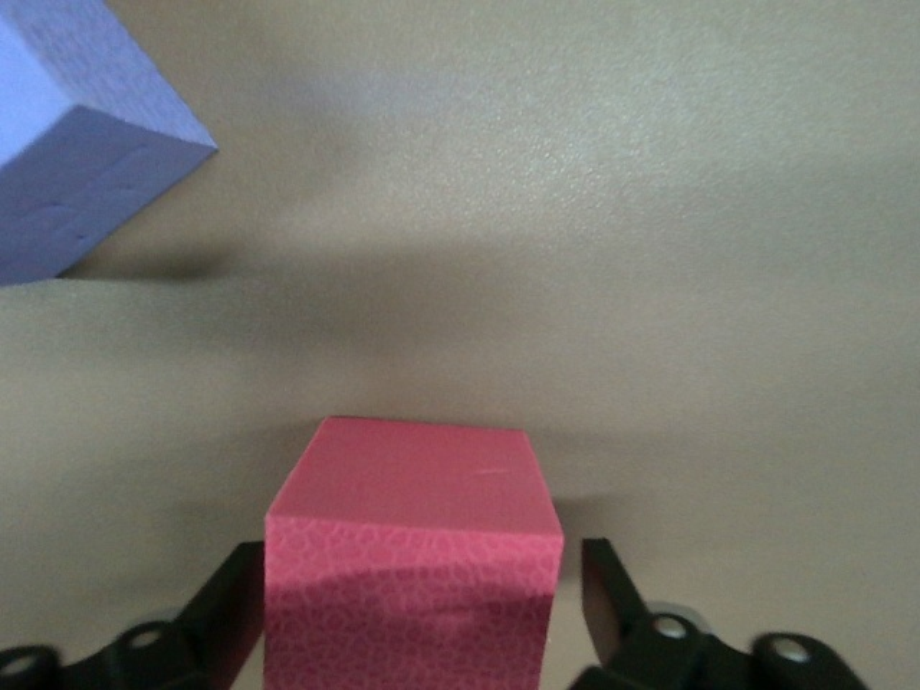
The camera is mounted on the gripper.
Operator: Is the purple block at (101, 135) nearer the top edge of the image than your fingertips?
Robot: Yes.
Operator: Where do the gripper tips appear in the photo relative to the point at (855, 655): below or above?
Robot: In the photo, the gripper tips are above the point at (855, 655).
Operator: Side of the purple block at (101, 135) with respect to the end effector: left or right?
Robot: For the purple block at (101, 135), it's left.
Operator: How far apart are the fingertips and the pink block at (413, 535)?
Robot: Something like 5.6 centimeters.
